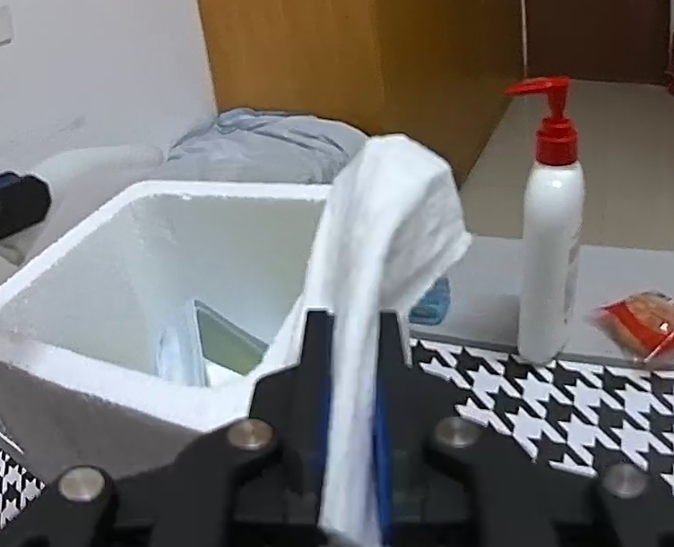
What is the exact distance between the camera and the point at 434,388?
9.1 cm

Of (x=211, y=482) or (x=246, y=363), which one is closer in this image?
(x=211, y=482)

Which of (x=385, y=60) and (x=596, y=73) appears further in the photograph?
(x=596, y=73)

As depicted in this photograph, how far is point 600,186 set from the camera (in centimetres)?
213.0

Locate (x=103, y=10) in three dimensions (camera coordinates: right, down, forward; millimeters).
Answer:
(-614, -657, 1208)

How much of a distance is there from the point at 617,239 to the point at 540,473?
78.00 inches

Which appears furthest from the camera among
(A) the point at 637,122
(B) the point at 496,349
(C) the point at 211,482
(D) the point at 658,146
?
(A) the point at 637,122

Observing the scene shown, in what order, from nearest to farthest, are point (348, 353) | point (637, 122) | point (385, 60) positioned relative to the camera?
point (348, 353), point (385, 60), point (637, 122)

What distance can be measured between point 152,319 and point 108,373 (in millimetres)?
150

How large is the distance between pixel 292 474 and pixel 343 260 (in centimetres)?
6.1

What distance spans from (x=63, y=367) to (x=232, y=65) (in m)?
1.56

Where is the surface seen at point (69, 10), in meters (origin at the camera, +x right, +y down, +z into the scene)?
(-0.666, -0.617, 1.116)

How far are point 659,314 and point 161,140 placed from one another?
143.6cm

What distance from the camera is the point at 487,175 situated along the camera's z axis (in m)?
2.36

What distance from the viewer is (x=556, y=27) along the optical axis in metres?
3.25

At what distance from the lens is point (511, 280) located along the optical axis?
0.47 metres

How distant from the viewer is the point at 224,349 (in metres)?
0.30

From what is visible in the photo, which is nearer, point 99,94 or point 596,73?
point 99,94

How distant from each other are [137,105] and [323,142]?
0.53m

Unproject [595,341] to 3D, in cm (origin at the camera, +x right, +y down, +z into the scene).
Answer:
(19.7, 5.8, 38.9)

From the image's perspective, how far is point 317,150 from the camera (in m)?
1.39

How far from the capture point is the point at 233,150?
57.95 inches

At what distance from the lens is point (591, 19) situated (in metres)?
3.11
